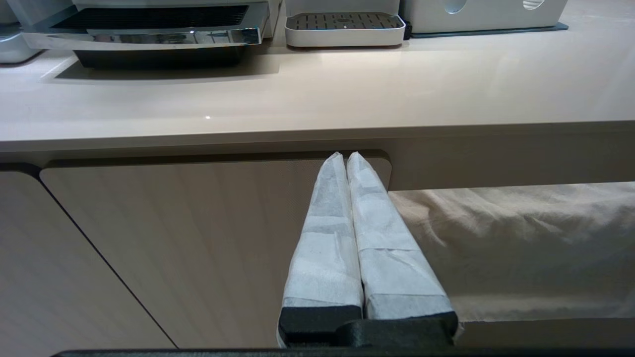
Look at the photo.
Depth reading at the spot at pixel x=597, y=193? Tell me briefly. Roughly 69.6 centimetres.
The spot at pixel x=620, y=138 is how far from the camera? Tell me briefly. I'd estimate 37.0 centimetres.
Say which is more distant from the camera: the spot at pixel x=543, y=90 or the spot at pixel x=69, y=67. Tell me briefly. The more distant is the spot at pixel x=69, y=67.
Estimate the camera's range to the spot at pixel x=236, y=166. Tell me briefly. I'd estimate 35.9 centimetres.
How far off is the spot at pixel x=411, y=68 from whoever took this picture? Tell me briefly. Its depth is about 45.7 centimetres.
